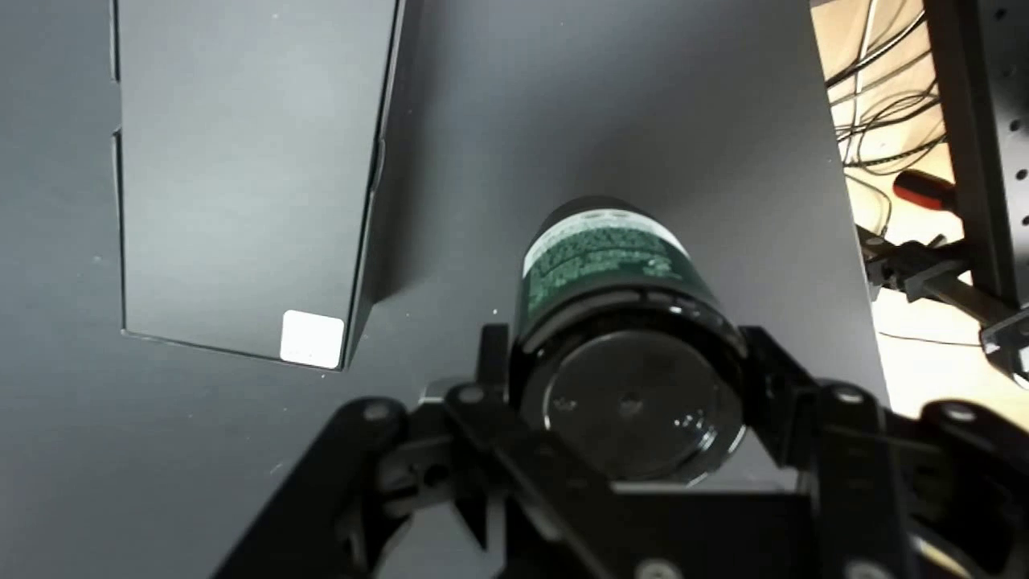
required jaw opening for the white sticker at x=312, y=339 (cm): 2.8
the white sticker at x=312, y=339 depth estimate (cm): 27.2
